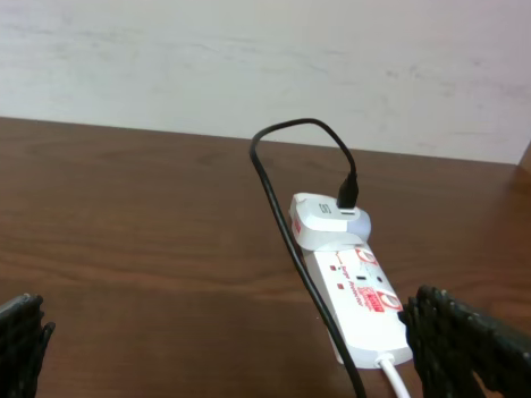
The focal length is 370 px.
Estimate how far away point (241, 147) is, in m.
0.588
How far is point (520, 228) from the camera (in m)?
0.479
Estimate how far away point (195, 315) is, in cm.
29.9
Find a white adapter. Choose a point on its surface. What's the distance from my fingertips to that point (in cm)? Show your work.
Where the fingertips would meet: pixel (214, 327), depth ~ 9.5 cm
White adapter: pixel (330, 229), depth ~ 34.2 cm
Ahead = object depth - fingertip depth = 34.2 - 9.5 = 24.7 cm
Right of the fingertips ~ 10.7 cm
Down from the fingertips ~ 0.0 cm
Straight-line distance = sqrt(ahead**2 + right**2 + down**2) = sqrt(24.7**2 + 10.7**2 + 0.0**2) = 26.9 cm
